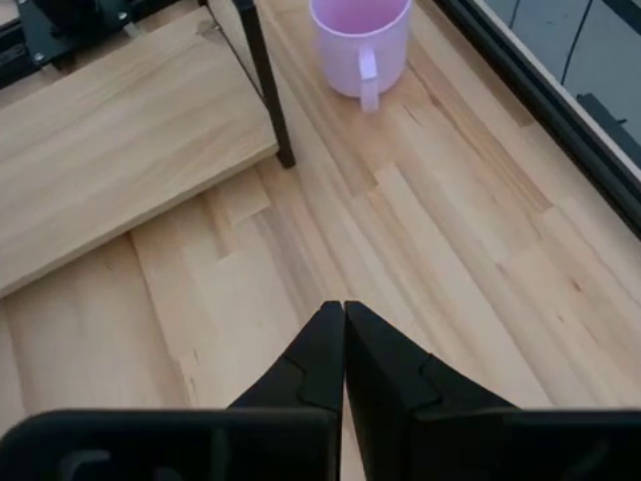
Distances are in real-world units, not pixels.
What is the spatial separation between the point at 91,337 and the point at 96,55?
332 mm

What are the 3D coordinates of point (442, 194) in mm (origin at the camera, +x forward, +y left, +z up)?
(392, -109, 41)

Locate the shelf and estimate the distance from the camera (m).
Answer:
[58, 161], 0.403 m

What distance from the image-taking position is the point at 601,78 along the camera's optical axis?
1393 millimetres

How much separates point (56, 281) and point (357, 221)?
293 mm

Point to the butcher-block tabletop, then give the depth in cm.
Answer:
[470,269], 36.5 cm

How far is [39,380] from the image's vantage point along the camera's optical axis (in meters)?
0.375

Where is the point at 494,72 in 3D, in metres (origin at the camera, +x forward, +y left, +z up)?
(0.431, -0.171, 0.164)

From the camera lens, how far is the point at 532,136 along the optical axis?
15.81 inches

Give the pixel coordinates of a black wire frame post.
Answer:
[263, 86]

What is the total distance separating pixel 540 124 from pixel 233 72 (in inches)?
11.45

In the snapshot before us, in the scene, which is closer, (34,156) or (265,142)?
(265,142)

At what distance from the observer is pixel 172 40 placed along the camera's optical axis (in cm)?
44.0

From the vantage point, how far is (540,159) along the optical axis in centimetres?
39.3

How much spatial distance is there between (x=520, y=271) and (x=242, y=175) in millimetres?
264

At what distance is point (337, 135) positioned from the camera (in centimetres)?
42.7

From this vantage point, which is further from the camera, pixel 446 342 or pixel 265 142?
pixel 265 142

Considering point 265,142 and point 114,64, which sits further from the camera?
point 114,64

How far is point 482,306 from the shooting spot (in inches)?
13.91

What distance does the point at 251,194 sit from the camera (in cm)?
41.5

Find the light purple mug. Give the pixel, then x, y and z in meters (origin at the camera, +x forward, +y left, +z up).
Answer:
(359, 42), at (0.354, -0.032, 0.160)

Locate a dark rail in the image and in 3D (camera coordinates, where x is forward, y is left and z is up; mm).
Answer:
(577, 134), at (381, -222, 92)
